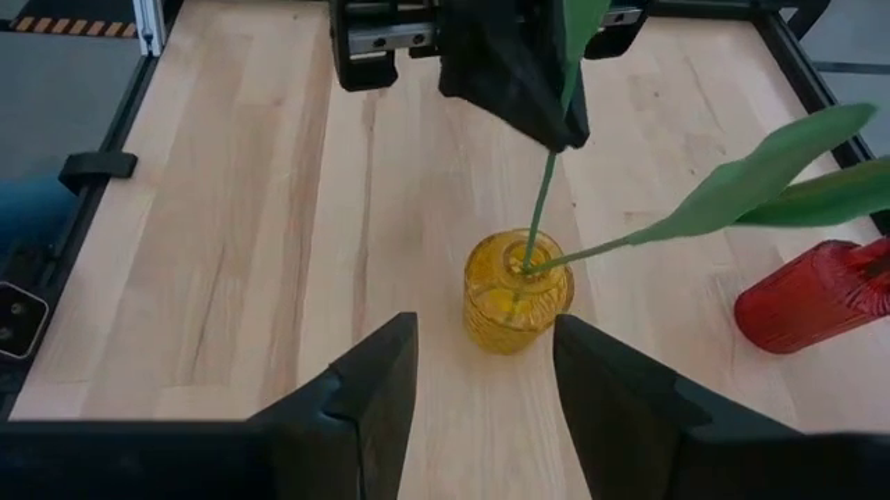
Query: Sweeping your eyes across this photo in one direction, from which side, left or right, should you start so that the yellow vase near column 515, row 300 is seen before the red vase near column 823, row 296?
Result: left
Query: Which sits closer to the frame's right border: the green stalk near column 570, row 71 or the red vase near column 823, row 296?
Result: the red vase
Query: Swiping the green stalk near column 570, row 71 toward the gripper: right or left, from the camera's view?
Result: left
